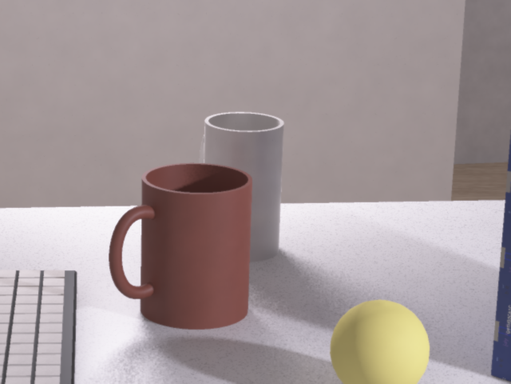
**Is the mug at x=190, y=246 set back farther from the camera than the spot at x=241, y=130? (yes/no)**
No.

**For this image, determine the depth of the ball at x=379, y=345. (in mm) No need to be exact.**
In this image, the depth of the ball at x=379, y=345 is roughly 1036 millimetres.

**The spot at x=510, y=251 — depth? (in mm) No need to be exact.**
The z-distance from the camera to the spot at x=510, y=251 is 1085 millimetres.

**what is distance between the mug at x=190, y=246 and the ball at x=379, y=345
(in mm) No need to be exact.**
The distance from the mug at x=190, y=246 to the ball at x=379, y=345 is 190 millimetres.

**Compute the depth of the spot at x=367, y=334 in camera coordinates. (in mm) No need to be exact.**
The spot at x=367, y=334 sits 1040 millimetres from the camera.

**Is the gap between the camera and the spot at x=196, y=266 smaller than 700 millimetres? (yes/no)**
No.

